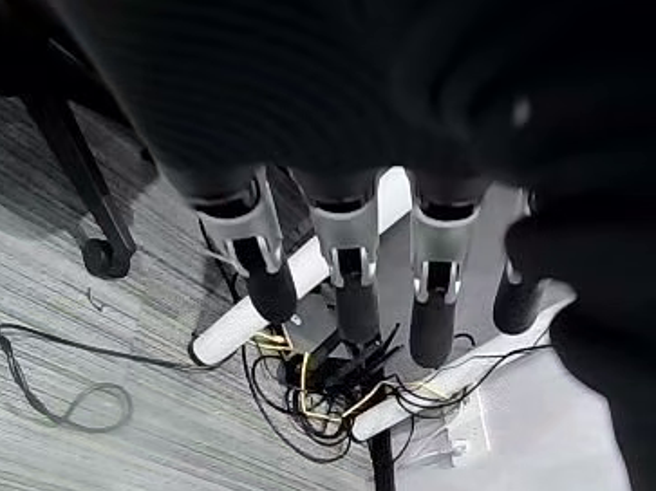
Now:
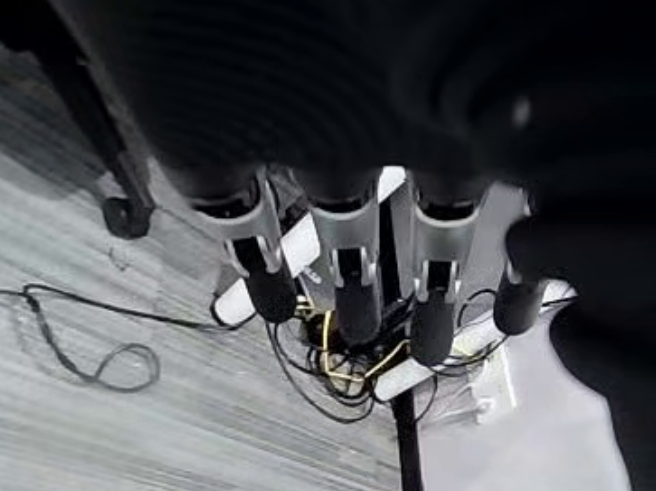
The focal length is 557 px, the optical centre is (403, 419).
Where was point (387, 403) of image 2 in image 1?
[364, 443]
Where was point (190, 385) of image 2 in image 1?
[163, 425]
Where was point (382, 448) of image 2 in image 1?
[358, 489]
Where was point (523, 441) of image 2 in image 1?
[498, 484]
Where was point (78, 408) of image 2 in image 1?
[45, 449]
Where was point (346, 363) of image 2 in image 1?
[323, 403]
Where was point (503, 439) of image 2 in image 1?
[479, 482]
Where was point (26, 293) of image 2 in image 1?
out of view
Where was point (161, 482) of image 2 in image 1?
out of view
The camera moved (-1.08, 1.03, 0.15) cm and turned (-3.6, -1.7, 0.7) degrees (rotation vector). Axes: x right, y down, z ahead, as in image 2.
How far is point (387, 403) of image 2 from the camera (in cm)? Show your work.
Match in image 1: (364, 443)
Lens distortion: small
Corrected for the turn = (364, 443) rotated by (3.6, 1.7, -0.7) degrees = (381, 408)
Parallax in x = 381 − 387 = -6 px, too small to triangulate
Depth by eye ≈ 107.8 cm
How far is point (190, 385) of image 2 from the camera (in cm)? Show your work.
Match in image 1: (163, 425)
Lens distortion: small
Corrected for the turn = (163, 425) rotated by (3.6, 1.7, -0.7) degrees = (182, 393)
Parallax in x = 182 − 190 = -8 px, too small to triangulate
Depth by eye ≈ 76.4 cm
